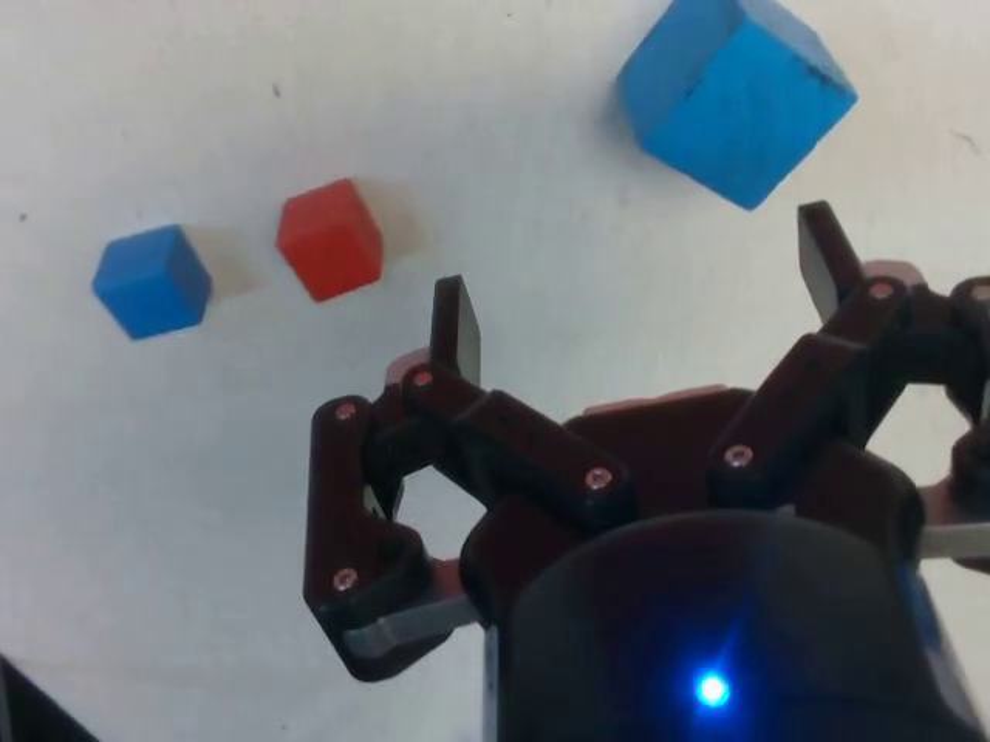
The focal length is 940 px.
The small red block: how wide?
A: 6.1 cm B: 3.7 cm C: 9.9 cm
B
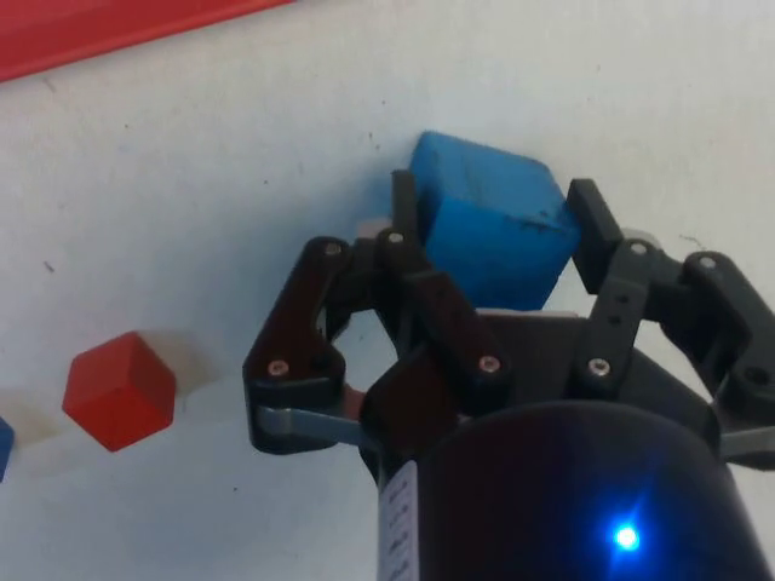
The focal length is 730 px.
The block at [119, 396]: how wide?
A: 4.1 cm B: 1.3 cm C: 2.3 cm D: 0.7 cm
A
